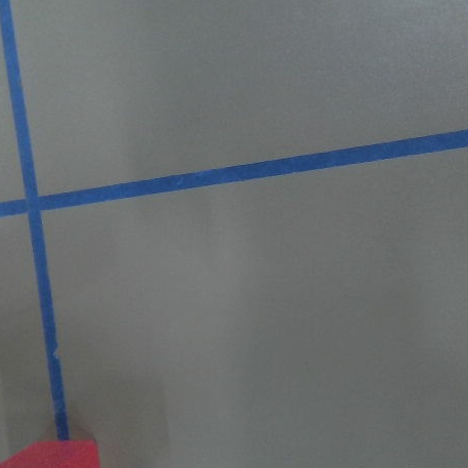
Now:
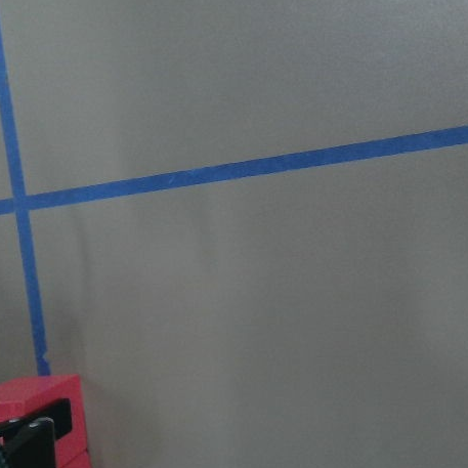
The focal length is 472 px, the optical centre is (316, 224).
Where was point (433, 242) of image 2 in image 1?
[436, 243]
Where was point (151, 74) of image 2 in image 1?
[160, 78]
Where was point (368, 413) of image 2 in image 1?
[371, 411]
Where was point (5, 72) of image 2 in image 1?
[19, 76]
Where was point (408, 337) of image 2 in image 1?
[411, 336]
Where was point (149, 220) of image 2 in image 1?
[158, 221]
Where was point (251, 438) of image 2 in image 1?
[257, 435]
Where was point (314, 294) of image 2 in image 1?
[320, 294]
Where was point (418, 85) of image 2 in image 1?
[421, 89]
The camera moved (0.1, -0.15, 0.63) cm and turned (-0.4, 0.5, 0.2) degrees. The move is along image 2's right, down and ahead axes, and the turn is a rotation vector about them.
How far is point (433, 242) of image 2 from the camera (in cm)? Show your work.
In image 1: (436, 243)
Lens distortion: small
Corrected for the turn = (436, 243) rotated by (0.4, -0.5, -0.2) degrees = (432, 239)
Disparity in y = 239 - 242 = -3 px, too small to triangulate
Estimated depth: about 27.6 cm
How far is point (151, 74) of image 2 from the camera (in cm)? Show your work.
In image 1: (160, 78)
Lens distortion: small
Corrected for the turn = (160, 78) rotated by (0.4, -0.5, -0.2) degrees = (155, 75)
Disparity in x = 155 - 151 = 4 px, too small to triangulate
Estimated depth: about 30.0 cm
